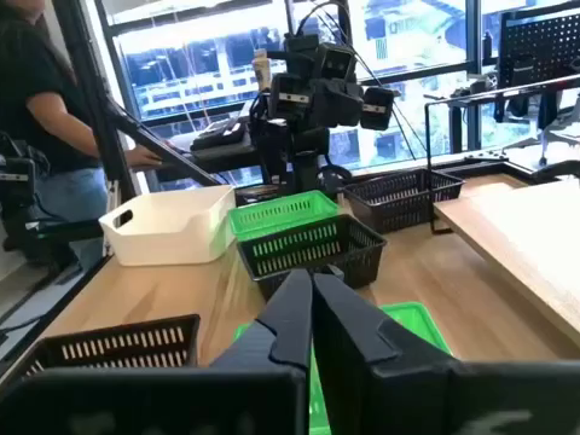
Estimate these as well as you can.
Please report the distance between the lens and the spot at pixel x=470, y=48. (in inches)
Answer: 134.8
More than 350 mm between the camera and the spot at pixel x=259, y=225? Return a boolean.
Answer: True
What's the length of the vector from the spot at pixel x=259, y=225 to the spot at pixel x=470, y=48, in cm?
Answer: 353.6
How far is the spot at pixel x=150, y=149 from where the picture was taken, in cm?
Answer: 74.6
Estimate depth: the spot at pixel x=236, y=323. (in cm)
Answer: 42.7
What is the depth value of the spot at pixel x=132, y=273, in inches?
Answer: 23.2
